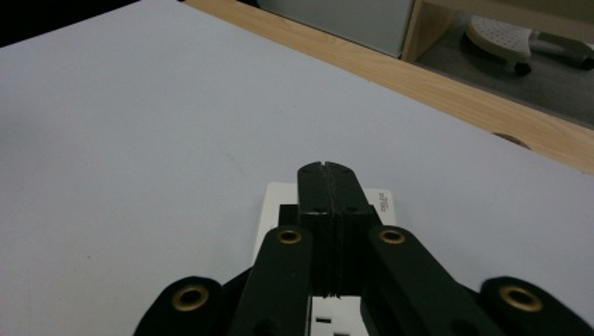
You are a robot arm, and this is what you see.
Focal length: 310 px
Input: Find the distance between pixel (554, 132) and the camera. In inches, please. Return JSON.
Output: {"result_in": 12.0}
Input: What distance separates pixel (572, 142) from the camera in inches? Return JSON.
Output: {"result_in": 11.6}
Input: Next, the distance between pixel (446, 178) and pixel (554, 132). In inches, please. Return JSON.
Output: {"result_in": 6.3}
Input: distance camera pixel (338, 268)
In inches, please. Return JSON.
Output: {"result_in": 3.1}
